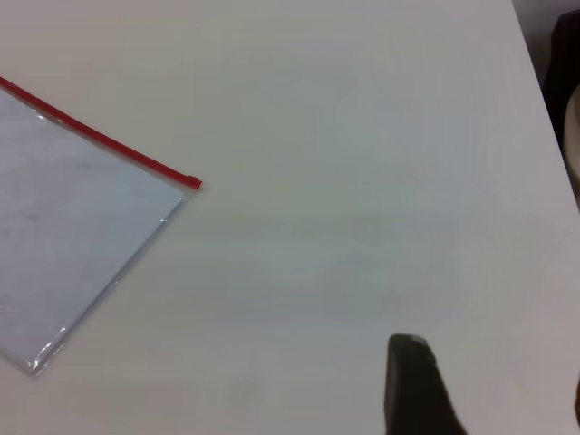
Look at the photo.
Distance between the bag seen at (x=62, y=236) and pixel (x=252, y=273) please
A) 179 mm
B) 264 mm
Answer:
A
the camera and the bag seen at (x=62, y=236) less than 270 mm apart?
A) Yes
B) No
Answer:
B
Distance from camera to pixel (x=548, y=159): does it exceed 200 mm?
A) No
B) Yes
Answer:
B
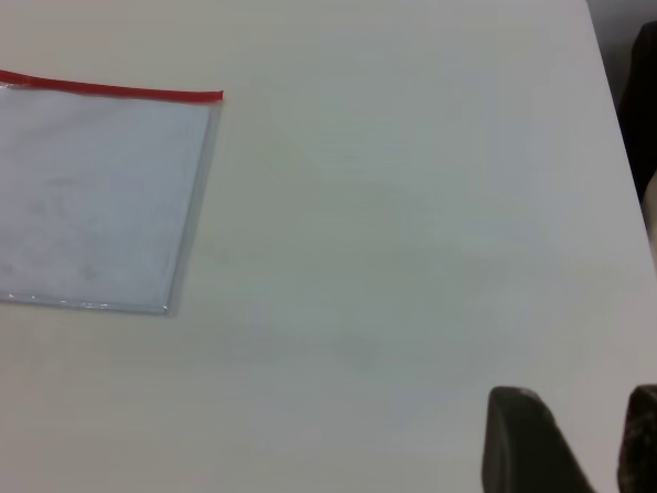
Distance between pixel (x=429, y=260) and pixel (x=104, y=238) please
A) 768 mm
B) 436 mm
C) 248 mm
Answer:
C
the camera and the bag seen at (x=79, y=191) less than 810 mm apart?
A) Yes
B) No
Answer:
A
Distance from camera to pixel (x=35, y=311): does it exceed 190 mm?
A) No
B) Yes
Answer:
B
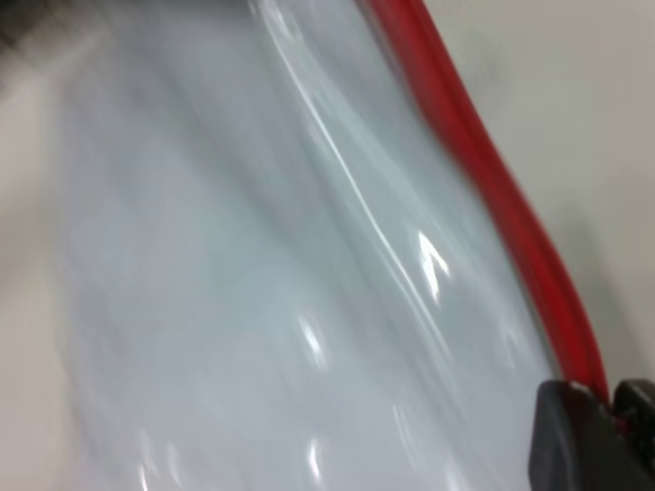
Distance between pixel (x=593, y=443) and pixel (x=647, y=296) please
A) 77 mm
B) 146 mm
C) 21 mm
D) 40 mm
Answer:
A
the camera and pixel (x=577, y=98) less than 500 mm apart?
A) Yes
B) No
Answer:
A
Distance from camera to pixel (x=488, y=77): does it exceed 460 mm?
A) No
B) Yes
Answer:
A
